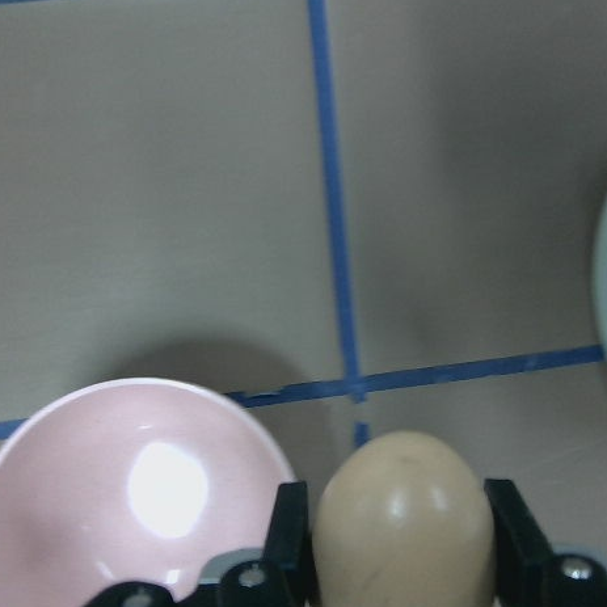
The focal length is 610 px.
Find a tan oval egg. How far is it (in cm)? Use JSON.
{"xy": [403, 538], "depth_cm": 13.1}
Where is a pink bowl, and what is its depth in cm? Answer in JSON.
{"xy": [138, 479], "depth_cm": 34.1}
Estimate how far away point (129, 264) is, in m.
0.354
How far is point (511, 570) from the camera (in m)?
0.130
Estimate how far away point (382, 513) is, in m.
0.134
